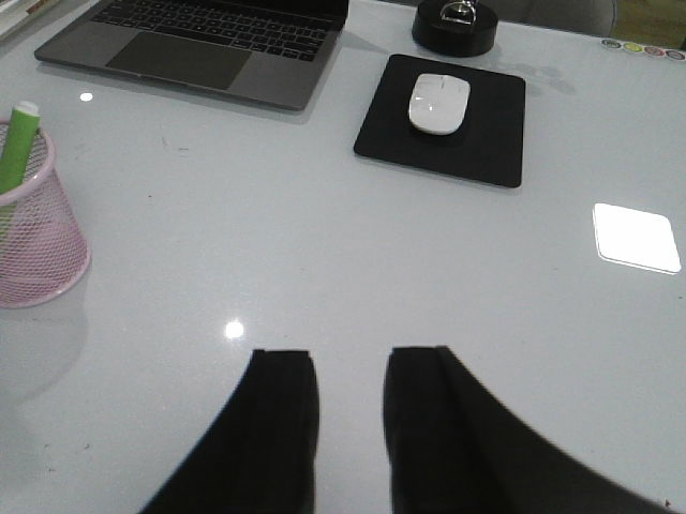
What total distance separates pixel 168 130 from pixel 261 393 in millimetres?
478

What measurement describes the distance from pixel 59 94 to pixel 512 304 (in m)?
0.48

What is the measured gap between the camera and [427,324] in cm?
38.7

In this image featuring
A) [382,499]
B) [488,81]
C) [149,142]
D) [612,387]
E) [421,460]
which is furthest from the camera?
[488,81]

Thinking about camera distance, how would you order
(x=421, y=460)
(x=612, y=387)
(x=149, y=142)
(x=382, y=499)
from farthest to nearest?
1. (x=149, y=142)
2. (x=612, y=387)
3. (x=382, y=499)
4. (x=421, y=460)

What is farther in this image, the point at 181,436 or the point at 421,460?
the point at 181,436

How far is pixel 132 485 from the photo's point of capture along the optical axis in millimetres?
300

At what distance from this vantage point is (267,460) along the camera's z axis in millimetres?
71

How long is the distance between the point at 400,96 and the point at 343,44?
130 mm

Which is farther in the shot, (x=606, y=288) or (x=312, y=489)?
(x=606, y=288)

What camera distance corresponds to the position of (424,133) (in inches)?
21.37

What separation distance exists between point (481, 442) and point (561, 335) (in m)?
0.35

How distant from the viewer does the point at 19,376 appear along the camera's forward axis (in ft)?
1.11

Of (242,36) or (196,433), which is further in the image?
(242,36)

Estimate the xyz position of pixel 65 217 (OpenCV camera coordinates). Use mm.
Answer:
(-188, -19, 365)

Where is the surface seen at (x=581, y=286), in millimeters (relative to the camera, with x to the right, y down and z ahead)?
(193, 33, 423)

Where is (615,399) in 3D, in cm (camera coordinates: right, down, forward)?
(18.5, 10.4, 35.8)

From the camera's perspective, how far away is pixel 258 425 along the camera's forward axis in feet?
0.26

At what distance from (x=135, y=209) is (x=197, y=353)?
154 millimetres

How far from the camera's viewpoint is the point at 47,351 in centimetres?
35.1

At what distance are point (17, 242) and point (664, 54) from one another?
77.2 centimetres

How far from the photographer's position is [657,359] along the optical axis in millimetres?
382

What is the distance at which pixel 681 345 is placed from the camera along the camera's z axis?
391 millimetres
